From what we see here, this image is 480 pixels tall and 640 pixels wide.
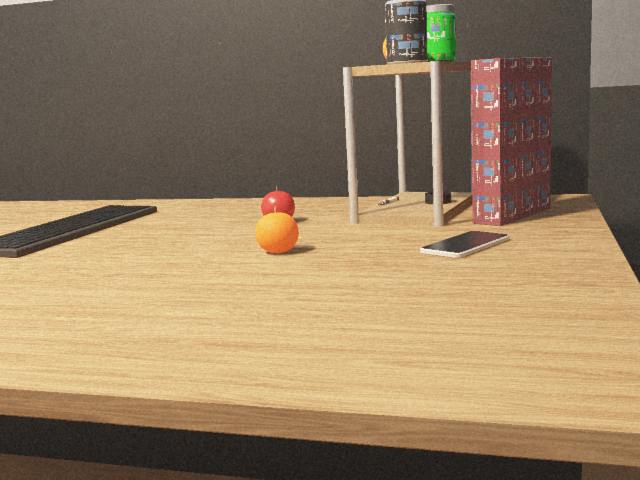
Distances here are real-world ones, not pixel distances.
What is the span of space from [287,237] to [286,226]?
0.017 m

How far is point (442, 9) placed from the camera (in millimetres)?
1388

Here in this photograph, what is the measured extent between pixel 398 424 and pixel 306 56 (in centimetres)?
141.6

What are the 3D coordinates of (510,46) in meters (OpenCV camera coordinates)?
(0.450, -0.457, 1.707)

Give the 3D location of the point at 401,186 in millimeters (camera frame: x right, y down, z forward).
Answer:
(179, -118, 1590)

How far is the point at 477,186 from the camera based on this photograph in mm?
1266

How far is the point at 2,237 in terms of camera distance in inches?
51.97

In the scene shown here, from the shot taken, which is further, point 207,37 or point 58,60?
point 58,60

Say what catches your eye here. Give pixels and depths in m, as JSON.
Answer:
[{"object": "keyboard", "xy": [69, 229], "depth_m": 1.359}, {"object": "phone", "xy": [464, 244], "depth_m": 1.093}]

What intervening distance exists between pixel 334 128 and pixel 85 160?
746 mm

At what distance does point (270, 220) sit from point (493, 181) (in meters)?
0.402

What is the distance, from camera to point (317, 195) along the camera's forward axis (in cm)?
191.4

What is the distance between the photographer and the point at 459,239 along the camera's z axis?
112.9 cm

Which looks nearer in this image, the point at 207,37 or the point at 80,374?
the point at 80,374

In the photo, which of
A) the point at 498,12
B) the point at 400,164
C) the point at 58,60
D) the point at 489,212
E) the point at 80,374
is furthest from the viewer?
the point at 58,60

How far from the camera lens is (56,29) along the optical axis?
6.605 feet

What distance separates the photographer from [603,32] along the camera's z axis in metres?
4.329

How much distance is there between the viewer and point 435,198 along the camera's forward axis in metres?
1.268
